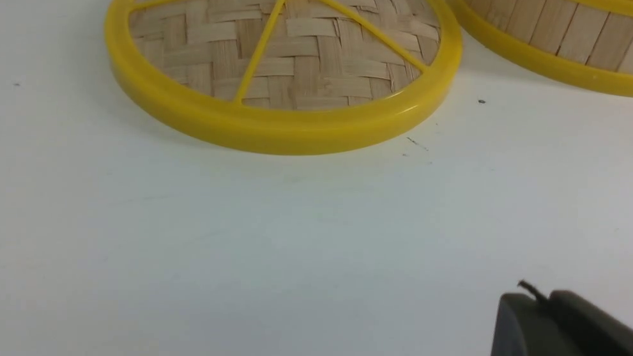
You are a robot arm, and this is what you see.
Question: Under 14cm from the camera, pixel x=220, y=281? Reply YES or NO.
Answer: NO

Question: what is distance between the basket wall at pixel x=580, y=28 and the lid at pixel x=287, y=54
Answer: Roughly 18.3cm

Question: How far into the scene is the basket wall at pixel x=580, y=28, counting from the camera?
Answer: Roughly 35.7cm

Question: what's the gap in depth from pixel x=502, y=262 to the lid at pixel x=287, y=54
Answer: Roughly 5.6cm

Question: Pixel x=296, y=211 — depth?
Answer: Roughly 27.8cm

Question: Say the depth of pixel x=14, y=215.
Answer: Roughly 26.0cm

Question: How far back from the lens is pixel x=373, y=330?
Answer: Roughly 23.5cm

